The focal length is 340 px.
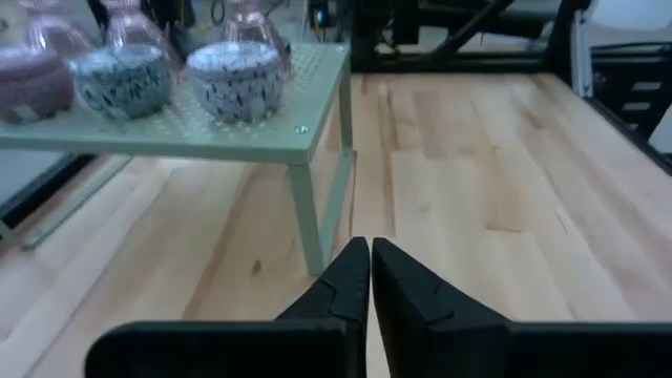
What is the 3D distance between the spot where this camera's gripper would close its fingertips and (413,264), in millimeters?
27

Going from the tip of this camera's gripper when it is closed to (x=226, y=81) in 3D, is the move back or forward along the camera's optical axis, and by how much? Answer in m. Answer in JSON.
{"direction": "forward", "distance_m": 0.109}

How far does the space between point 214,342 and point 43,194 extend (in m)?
0.471

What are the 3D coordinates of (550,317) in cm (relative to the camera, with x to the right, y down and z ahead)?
(16.1, 9.5, 25.5)

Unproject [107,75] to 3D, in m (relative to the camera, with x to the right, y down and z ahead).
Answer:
(-0.155, -0.079, 0.225)

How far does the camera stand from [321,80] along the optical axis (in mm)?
283

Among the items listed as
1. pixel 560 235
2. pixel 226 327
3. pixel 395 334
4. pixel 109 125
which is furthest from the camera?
pixel 560 235

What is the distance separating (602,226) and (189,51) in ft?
1.480

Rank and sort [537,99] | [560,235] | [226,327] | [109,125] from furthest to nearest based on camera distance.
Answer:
[537,99]
[560,235]
[109,125]
[226,327]

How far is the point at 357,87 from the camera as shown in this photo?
61.8 centimetres

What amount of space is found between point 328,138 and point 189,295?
273 millimetres

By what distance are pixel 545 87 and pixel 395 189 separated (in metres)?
0.427

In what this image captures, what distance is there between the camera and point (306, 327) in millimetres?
35

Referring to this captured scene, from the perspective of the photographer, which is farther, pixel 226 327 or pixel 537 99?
pixel 537 99

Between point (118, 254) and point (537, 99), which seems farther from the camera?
point (537, 99)

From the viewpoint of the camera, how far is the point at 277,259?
30.4 centimetres

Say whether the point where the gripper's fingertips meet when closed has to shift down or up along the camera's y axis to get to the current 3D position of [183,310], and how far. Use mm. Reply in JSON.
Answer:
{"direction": "down", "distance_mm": 73}

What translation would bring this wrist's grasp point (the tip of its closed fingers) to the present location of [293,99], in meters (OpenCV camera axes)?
(-0.044, -0.089, 0.145)

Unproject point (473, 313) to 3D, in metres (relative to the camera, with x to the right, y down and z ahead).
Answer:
(0.024, 0.021, 0.060)

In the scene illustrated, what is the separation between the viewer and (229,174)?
40.9 centimetres

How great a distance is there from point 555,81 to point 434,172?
42.0 cm

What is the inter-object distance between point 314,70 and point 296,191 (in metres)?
0.129

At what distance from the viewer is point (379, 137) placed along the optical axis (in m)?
0.470

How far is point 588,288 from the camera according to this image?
27.5 cm

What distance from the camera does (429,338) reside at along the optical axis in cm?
5.7

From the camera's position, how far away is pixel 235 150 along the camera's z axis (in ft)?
0.698
